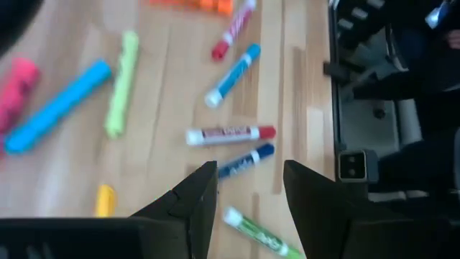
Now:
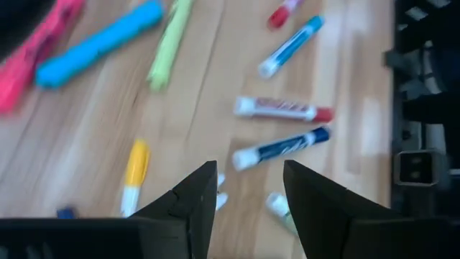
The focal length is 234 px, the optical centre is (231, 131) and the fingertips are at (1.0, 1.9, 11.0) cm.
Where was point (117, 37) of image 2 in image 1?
[72, 99]
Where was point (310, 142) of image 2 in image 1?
[257, 159]
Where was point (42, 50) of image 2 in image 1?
[7, 123]
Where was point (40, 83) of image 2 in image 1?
[10, 152]
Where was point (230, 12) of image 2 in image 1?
[173, 53]
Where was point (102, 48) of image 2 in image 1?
[61, 111]
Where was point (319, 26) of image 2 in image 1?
[258, 53]
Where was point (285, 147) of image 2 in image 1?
[231, 168]
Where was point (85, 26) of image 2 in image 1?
[44, 90]
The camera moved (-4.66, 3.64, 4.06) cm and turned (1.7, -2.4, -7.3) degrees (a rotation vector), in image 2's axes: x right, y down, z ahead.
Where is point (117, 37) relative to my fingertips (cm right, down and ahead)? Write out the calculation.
Same point in image 1: (72, 99)
Lens distortion: small
Without the rotation = (72, 99) rotated by (-1.7, 2.4, 7.3) degrees = (91, 88)
Parallax in y = 88 - 37 = 51 px
Pixels from centre = 88 - 131 = -43 px
Depth = (focal length · move down - pixels from centre · move ahead) / parallax = (234 · 3.64 - (-43) · 4.06) / 51 = (851.76 - (-174.58)) / 51 = 1026.34 / 51 = 20.1 cm
Right of the camera ≈ -10.0 cm
Down from the camera ≈ -8.2 cm
From the fingertips = (right, down, depth) - fingertips = (-10.0, -8.2, 20.1) - (1.0, 1.9, 11.0) = (-11.0, -10.1, 9.1) cm
Would the fingertips close on that exact spot? no
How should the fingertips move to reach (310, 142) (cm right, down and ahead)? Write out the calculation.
Same point in image 1: (257, 159)
Lens distortion: small
Without the rotation = (257, 159) rotated by (-1.7, 2.4, 7.3) degrees = (263, 170)
Parallax in x = 263 - 310 = -47 px
Pixels from centre = 263 - 231 = 32 px
Depth = (focal length · move right - pixels from centre · move ahead) / parallax = (234 · (-4.66) - 32 · 4.06) / (-47) = (-1090.44 - 129.92) / (-47) = -1220.36 / (-47) = 26.0 cm
Right of the camera = (x - centre x) · depth / focal length = (310 - 231) · 26.0 / 234 = 8.8 cm
Down from the camera = (y - centre y) · depth / focal length = (142 - 131) · 26.0 / 234 = 1.2 cm
From the fingertips = (right, down, depth) - fingertips = (8.8, 1.2, 26.0) - (1.0, 1.9, 11.0) = (7.8, -0.7, 15.0) cm
Would the fingertips close on that exact spot? no
